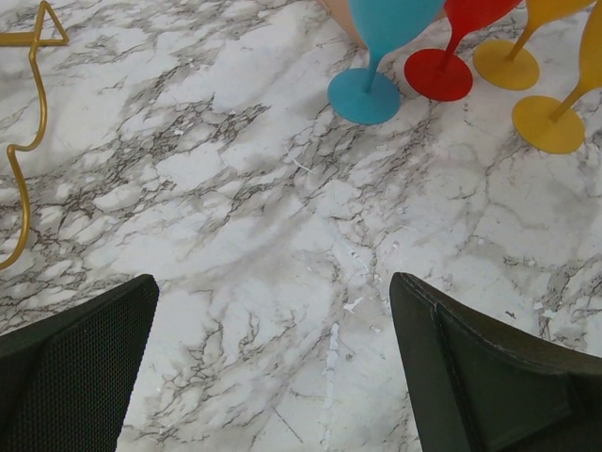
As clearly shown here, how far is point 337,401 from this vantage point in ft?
0.949

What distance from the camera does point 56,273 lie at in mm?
312

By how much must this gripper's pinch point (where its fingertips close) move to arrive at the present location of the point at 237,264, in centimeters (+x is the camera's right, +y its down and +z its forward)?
(-4.1, 1.0, 18.0)

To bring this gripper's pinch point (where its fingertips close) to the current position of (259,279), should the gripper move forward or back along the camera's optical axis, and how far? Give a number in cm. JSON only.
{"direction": "forward", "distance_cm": 17.5}

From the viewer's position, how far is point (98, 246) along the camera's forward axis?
1.065 ft

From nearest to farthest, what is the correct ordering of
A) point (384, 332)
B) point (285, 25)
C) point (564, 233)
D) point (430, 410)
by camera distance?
point (430, 410) → point (384, 332) → point (564, 233) → point (285, 25)

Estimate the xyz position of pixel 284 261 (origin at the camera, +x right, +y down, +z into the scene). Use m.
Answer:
(-0.013, 0.029, 0.333)

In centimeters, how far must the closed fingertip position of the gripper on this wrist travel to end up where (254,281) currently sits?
17.8

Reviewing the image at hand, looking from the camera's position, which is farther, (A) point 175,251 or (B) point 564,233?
(B) point 564,233

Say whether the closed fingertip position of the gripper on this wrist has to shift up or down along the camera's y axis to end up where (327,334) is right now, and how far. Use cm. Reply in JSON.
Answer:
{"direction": "down", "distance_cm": 6.2}

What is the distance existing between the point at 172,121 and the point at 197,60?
84 millimetres

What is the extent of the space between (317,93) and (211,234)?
186 mm

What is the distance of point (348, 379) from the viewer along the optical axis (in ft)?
0.974

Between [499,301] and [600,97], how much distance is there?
284 millimetres

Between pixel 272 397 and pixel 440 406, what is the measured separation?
0.208 metres

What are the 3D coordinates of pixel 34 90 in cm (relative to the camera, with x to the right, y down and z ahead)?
(-26.0, -13.2, 38.9)

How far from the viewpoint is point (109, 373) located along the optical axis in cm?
10.7

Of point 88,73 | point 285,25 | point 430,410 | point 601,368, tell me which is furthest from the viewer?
point 285,25

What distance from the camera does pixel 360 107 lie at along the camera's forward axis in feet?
1.340

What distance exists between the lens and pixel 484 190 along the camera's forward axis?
1.248 feet

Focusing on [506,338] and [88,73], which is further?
[88,73]

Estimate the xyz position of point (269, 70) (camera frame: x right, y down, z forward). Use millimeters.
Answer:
(-33, -162, 425)

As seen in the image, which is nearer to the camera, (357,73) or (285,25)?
(357,73)

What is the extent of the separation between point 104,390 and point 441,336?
0.088 m

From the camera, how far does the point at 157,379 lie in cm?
28.5

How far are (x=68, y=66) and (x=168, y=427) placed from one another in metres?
0.358

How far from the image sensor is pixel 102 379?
0.339 ft
